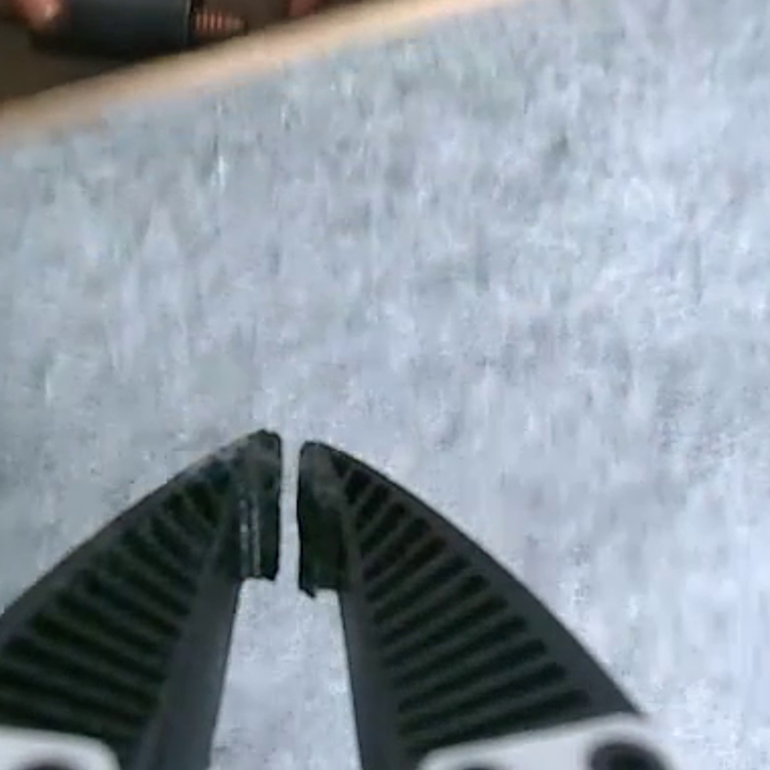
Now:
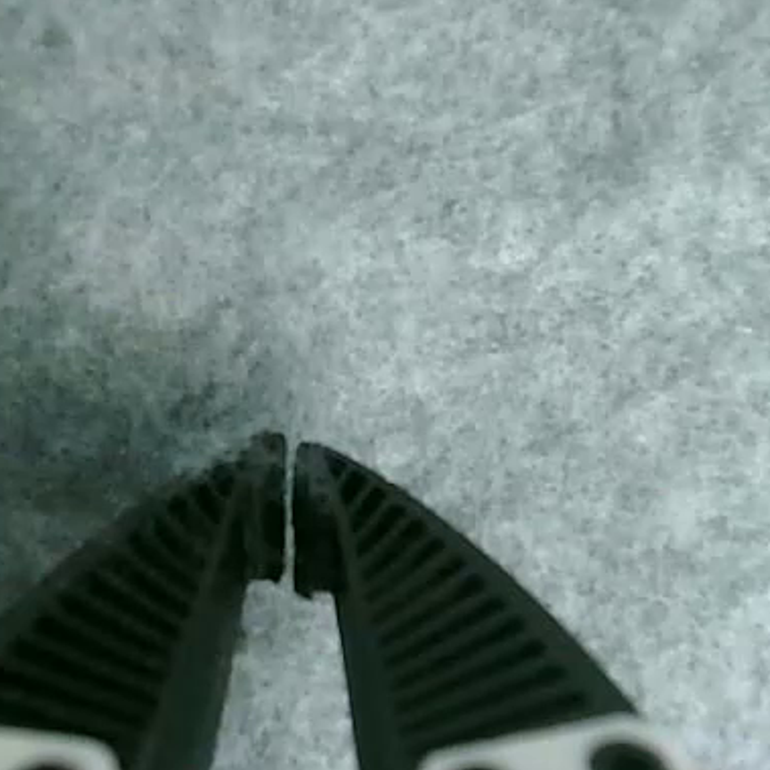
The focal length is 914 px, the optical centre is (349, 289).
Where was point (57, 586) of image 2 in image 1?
on the gripper
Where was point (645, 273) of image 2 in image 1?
hidden
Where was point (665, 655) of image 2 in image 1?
out of view
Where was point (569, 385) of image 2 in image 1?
hidden
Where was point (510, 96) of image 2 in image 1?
hidden
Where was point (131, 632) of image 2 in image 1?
on the gripper
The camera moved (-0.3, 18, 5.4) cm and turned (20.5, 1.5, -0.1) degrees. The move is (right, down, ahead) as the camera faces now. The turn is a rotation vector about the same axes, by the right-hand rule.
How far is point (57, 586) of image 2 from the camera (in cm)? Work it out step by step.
Match in image 1: it moves with the camera, so can't triangulate
Depth ≈ 9.0 cm
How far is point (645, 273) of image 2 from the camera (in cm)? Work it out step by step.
Match in image 1: hidden, so can't triangulate
Depth ≈ 13.8 cm
